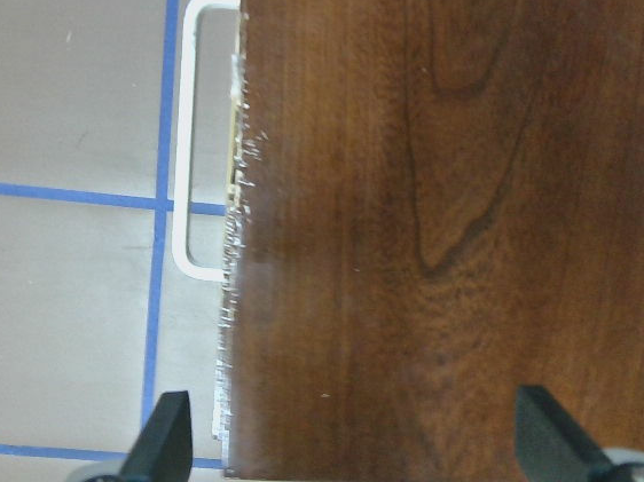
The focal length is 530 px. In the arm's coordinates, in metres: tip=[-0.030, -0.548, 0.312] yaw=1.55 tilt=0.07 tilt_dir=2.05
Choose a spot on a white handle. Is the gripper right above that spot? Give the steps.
White handle: pixel (209, 0)
Where the gripper would land: (321, 306)
Offset right in the image ≈ -0.074 m
Offset up in the image ≈ 0.212 m
Image right, in the arm's axes = (cos(yaw), sin(yaw)) = (cos(1.55), sin(1.55)) = (0.021, 1.000)
Image up, in the arm's axes = (-sin(yaw), cos(yaw)) = (-1.000, 0.021)
Move = offset right × image right + offset up × image up = -0.074 × (0.021, 1.000) + 0.212 × (-1.000, 0.021) = (-0.214, -0.070) m
New position = tip + move = (-0.030, -0.548) + (-0.214, -0.070) = (-0.244, -0.618) m
Length of the move = √((-0.214)² + (-0.070)²) = 0.225 m
Lined up (within 0.02 m)? 0.225 ≥ 0.02, so no
